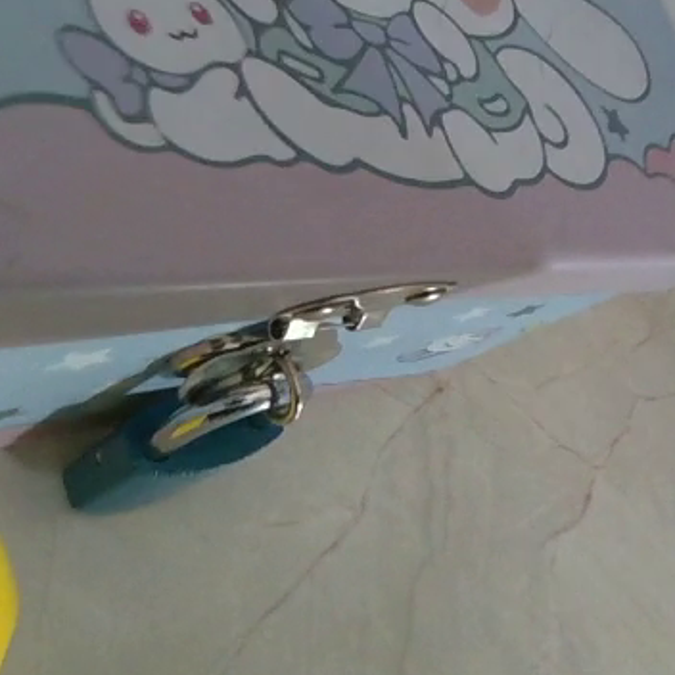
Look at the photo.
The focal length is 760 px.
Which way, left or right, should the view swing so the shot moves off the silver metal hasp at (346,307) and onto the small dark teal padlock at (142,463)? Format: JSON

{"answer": "left"}

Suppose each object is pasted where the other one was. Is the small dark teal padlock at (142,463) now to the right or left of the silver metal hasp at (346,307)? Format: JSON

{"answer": "right"}

